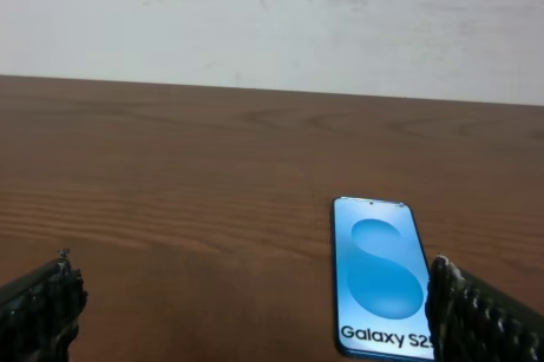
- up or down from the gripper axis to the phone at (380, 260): down
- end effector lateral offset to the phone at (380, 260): right by 10 cm
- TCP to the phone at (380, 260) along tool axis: 17 cm
